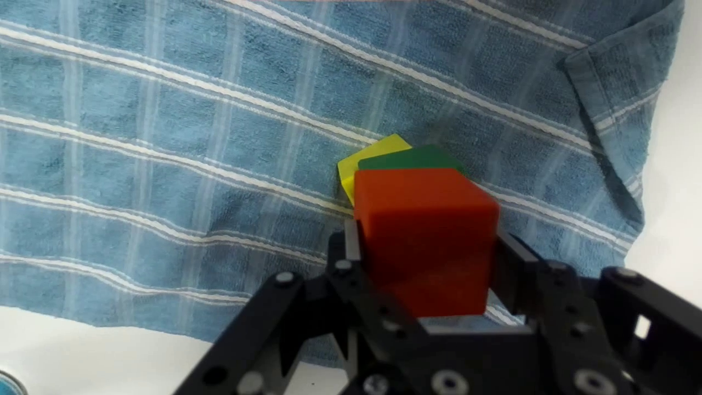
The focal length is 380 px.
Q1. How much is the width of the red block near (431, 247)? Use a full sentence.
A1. Width-wise, the red block near (431, 247) comes in at 50 mm.

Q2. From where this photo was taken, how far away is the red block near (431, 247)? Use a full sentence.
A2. The distance between the lens and the red block near (431, 247) is 142 mm.

